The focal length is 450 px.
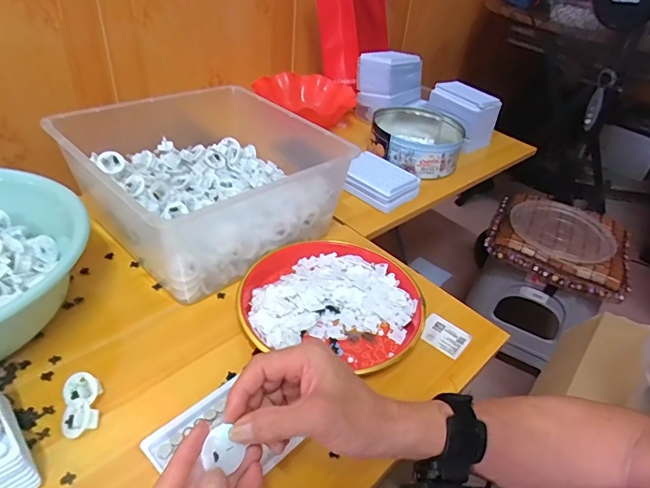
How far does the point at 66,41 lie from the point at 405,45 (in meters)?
0.822

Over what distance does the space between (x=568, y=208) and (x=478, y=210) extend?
564 millimetres

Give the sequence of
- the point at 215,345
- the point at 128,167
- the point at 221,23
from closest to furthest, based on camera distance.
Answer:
the point at 215,345, the point at 128,167, the point at 221,23

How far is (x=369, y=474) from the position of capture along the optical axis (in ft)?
1.279

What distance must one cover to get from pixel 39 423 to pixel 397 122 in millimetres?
761

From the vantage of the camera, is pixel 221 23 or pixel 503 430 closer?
pixel 503 430

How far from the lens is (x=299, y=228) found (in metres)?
0.616

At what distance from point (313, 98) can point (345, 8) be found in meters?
0.190

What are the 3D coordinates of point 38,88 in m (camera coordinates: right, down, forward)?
(-0.463, -0.253, 0.769)

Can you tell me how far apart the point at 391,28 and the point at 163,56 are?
24.16 inches

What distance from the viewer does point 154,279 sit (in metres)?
0.564

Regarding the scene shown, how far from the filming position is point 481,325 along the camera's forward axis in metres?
0.553

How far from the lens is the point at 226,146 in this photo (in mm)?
716

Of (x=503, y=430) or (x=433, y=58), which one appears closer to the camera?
(x=503, y=430)

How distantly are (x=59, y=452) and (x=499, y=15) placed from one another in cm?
125.2

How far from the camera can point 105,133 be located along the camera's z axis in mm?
918

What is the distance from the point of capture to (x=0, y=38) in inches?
27.71

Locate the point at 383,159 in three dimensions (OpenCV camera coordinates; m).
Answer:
(0.106, -0.151, 0.794)

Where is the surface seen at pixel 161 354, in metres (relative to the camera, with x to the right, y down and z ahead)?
(-0.172, 0.117, 0.491)

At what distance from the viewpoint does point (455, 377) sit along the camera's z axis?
50.2 cm

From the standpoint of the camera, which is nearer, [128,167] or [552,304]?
[128,167]

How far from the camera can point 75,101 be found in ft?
2.655

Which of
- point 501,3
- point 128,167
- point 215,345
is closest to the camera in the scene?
point 215,345
